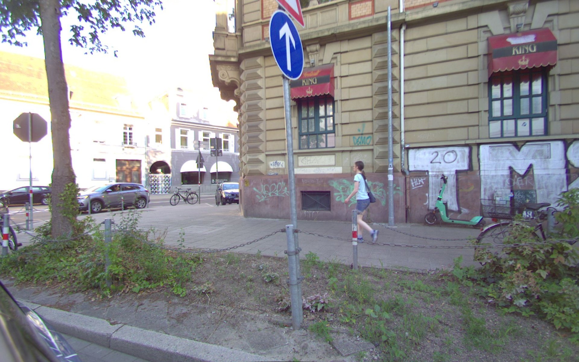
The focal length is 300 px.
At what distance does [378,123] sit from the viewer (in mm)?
7819

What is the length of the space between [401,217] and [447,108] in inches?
111

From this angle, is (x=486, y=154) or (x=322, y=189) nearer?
(x=486, y=154)

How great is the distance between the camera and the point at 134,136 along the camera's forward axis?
31843 mm

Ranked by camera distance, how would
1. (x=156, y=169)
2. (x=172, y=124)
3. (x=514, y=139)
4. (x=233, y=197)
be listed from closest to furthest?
(x=514, y=139), (x=233, y=197), (x=172, y=124), (x=156, y=169)

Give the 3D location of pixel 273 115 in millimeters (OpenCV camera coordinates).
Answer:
(-350, -1926, 9184)

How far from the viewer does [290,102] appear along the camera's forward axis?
107 inches

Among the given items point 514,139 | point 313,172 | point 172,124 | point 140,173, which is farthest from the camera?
point 172,124

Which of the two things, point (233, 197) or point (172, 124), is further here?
point (172, 124)

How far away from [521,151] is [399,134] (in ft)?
8.57

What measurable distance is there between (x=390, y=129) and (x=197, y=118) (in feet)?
108

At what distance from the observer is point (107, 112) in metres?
29.4

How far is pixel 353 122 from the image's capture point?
8.23 metres

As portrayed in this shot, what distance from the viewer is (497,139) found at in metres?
6.86

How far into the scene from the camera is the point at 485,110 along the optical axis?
23.0 feet

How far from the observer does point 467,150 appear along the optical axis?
7.19 metres

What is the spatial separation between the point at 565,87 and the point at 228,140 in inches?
1443

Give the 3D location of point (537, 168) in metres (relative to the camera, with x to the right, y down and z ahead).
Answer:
(5.54, -0.25, 6.60)

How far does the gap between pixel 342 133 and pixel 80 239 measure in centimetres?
654

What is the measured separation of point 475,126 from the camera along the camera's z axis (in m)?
7.12

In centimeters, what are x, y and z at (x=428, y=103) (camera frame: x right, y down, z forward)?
(356, -184, 749)

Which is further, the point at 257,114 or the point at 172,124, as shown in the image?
the point at 172,124

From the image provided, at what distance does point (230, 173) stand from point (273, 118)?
31827 millimetres
